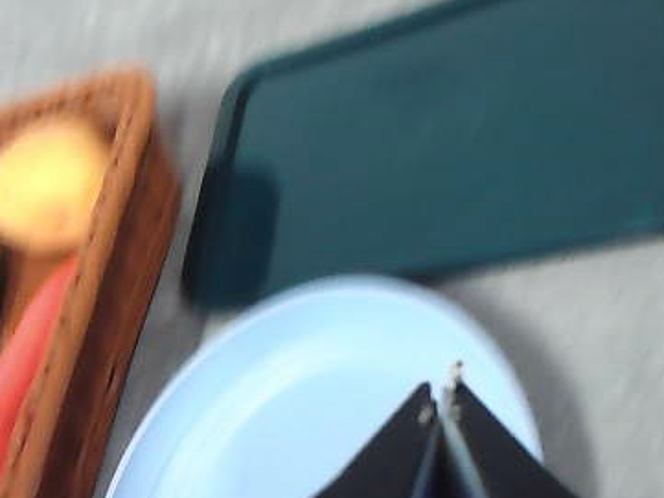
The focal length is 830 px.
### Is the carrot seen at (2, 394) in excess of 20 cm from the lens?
Yes.

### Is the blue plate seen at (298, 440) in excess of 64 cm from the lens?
No.

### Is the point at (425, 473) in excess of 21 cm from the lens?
No.

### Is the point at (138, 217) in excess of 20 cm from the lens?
Yes.

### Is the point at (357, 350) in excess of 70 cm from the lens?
No.

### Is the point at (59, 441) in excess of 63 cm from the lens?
No.

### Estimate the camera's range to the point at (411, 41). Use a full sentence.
In camera coordinates, the point at (411, 41) has a depth of 41.8 cm.

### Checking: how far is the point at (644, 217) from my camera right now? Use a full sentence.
The point at (644, 217) lies at roughly 29.9 cm from the camera.

